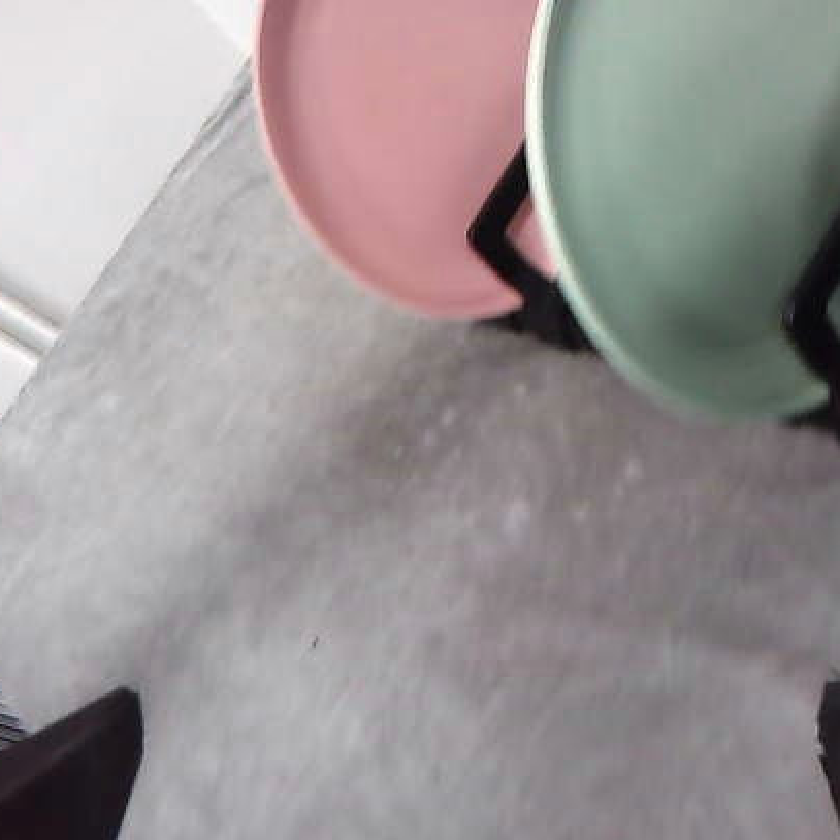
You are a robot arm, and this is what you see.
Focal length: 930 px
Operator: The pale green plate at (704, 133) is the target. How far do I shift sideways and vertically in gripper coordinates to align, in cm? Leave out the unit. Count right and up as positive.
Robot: 7.5, 7.1
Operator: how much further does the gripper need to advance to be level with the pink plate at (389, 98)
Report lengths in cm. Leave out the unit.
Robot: 36.3
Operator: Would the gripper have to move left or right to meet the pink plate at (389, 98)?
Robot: left
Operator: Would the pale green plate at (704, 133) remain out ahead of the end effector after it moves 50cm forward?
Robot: No.
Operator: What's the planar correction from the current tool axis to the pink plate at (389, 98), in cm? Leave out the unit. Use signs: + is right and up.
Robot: -4.2, 8.6
